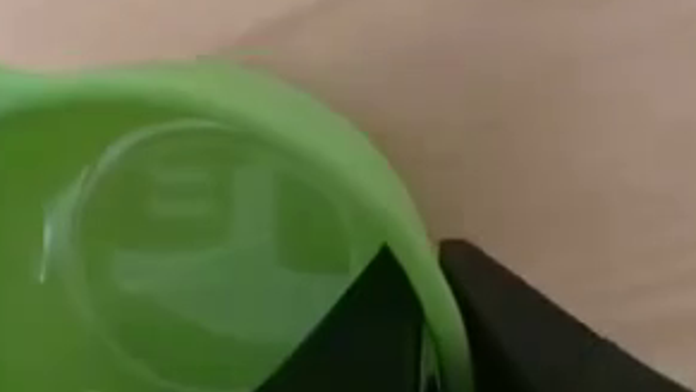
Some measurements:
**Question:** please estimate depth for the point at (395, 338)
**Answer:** 0.076 meters.

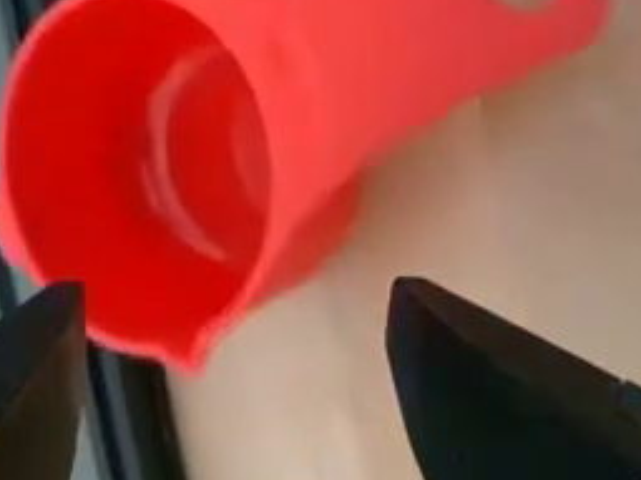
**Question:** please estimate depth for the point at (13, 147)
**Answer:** 0.189 meters.

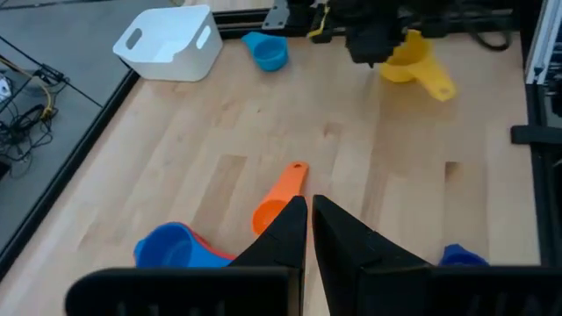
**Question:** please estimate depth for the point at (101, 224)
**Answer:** 0.466 meters.

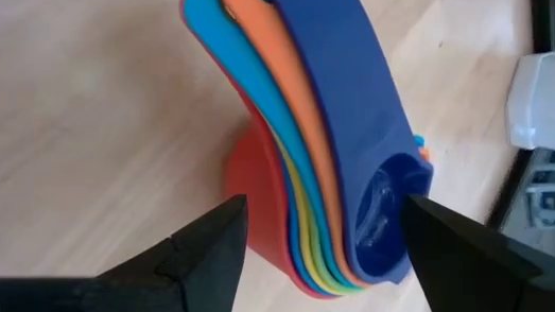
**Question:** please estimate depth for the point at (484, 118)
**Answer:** 0.369 meters.

